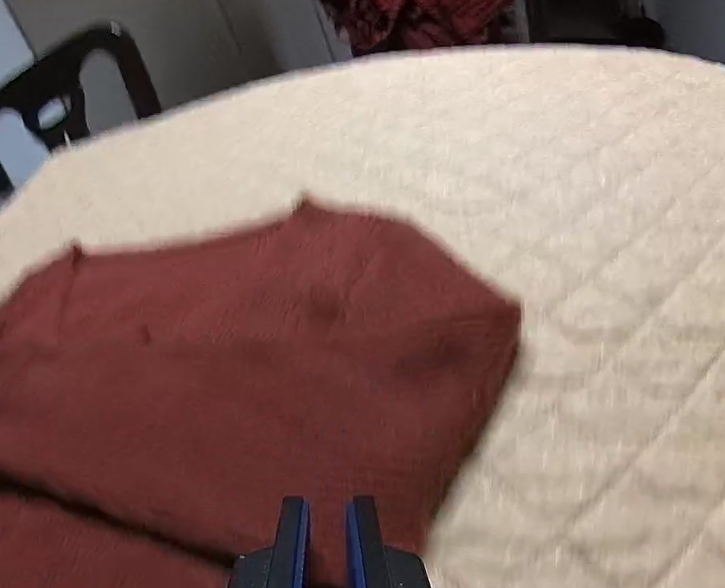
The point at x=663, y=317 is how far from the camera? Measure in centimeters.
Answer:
approximately 16 centimeters
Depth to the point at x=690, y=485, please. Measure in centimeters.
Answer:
approximately 11 centimeters
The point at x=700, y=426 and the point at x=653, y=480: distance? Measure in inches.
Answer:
approximately 1 inch
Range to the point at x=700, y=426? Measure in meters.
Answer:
approximately 0.13 meters
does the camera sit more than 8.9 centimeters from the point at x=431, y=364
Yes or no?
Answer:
yes
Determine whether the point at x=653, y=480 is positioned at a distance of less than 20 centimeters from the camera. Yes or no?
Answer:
yes
